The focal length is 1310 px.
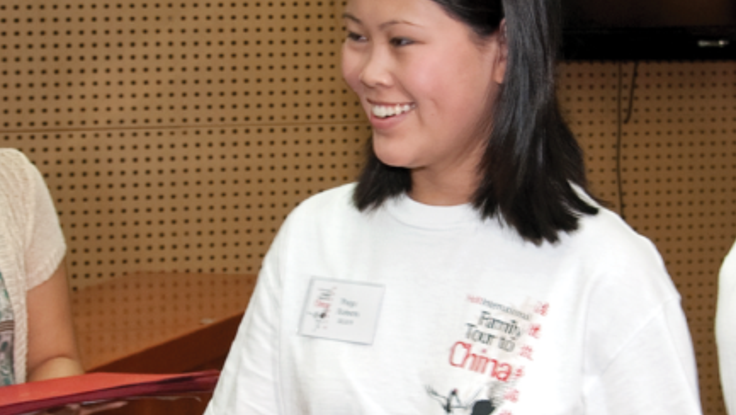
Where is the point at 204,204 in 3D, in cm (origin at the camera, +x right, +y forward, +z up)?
(-54, 435, 1)

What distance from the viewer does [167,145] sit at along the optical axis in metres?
4.29

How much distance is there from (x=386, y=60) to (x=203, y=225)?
8.67 feet

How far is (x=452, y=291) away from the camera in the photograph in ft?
5.67

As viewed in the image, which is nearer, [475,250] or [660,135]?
[475,250]

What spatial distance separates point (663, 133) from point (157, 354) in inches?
101

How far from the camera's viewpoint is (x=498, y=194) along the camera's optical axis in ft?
5.80

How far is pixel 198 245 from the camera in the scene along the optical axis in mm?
4346

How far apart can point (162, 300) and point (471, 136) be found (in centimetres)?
212

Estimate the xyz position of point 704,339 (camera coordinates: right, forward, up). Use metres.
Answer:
(1.29, 5.07, -0.51)

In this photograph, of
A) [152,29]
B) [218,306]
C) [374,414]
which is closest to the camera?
[374,414]

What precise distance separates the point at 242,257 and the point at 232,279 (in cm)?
33

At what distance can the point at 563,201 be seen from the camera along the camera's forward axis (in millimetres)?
1746

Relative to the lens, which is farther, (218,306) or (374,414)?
(218,306)

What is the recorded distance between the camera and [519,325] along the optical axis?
1.67m

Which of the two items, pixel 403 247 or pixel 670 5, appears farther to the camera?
pixel 670 5

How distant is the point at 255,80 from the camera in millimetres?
4359

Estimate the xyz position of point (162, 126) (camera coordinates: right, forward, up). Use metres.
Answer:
(-0.67, 4.28, 0.26)

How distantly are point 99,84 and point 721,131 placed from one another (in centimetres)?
231

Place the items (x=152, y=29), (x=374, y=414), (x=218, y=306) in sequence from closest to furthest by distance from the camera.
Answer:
(x=374, y=414) → (x=218, y=306) → (x=152, y=29)

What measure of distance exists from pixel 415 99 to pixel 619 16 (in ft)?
9.65

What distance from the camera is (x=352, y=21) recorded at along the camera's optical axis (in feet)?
6.06

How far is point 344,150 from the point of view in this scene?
4.49m
